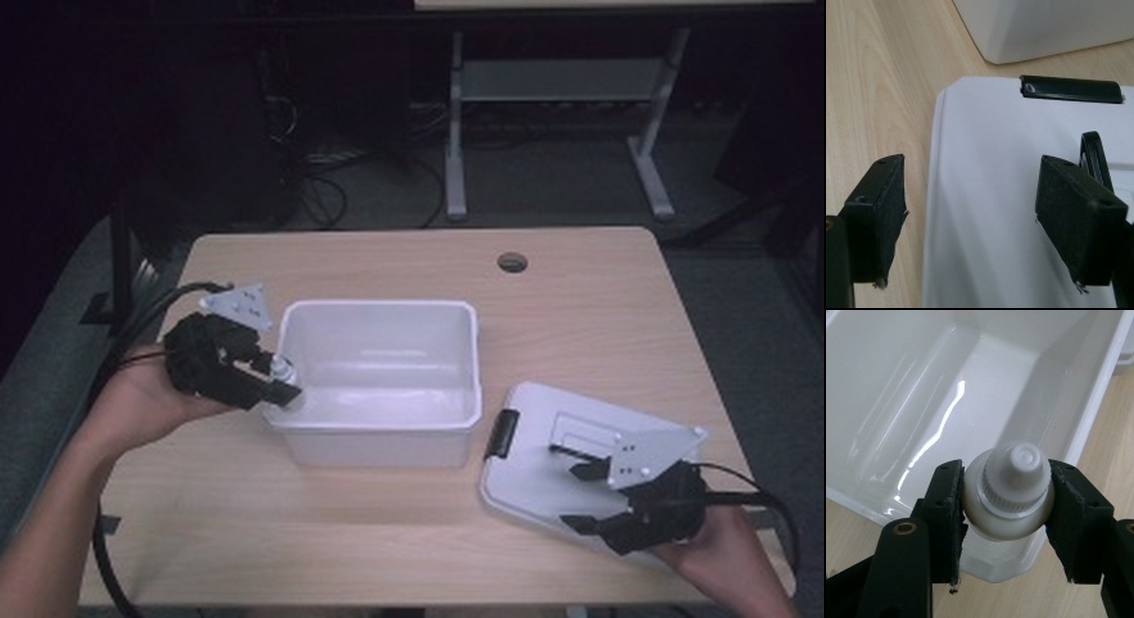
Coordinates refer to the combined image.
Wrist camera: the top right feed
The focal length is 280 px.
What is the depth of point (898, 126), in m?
0.20
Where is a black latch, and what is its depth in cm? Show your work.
Location: (1071, 88)
Opposite edges: (1021, 86), (1120, 93)
Size in pixels = √((1120 − 1021)² + (93 − 86)²) = 99 px
True size ≈ 6.7 cm
Depth = focal length × true size / size in pixels = 280 × 6.7 / 99 = 18.9 cm
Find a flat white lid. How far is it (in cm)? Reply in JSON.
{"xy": [993, 147], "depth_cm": 16.3}
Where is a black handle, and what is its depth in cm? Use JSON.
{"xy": [1090, 156], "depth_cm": 11.8}
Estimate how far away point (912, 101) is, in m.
0.21
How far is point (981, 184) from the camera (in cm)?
15.3
